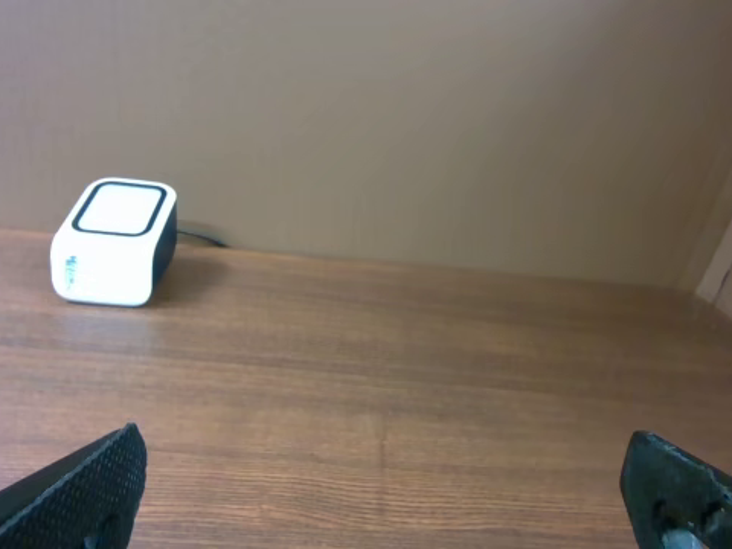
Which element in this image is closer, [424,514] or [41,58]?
[424,514]

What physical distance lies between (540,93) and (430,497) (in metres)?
0.466

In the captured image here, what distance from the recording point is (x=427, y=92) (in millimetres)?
563

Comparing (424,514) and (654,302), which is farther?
(654,302)

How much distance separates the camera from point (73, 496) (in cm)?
7.5

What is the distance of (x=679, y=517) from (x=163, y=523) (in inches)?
11.05

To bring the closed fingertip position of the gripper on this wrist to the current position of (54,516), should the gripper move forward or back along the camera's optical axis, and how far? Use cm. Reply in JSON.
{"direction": "back", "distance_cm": 2.4}

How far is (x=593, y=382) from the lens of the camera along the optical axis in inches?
18.08

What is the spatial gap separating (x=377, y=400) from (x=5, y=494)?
0.343 m

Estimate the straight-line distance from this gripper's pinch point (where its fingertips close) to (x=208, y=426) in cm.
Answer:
29.1

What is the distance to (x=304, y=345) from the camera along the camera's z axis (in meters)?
0.457

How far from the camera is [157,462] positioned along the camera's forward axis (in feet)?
1.045

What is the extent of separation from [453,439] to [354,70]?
40.2cm

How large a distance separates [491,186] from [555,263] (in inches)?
5.85

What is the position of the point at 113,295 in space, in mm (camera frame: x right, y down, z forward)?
(-237, 19, 472)

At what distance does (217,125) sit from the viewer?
0.568 m

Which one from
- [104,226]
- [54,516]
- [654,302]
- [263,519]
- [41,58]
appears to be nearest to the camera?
[54,516]

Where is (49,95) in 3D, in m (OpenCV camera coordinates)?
(-0.342, -0.194, 0.544)

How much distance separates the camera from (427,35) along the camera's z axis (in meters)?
0.537

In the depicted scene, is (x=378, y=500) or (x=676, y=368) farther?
(x=676, y=368)

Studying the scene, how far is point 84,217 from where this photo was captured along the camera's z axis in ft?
1.579

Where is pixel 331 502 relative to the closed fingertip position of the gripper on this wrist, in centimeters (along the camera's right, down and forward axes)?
(-2.4, 10.6, 21.2)

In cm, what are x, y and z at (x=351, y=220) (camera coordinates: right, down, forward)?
(-1.7, -6.8, 62.7)

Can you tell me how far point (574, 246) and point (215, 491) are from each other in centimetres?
54.4

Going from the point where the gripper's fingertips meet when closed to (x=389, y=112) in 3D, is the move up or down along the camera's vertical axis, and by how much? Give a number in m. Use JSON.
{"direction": "up", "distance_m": 0.223}

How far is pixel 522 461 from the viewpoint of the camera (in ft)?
1.174

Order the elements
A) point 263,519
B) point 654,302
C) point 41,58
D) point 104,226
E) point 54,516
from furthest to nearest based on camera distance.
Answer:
point 654,302 → point 41,58 → point 104,226 → point 263,519 → point 54,516
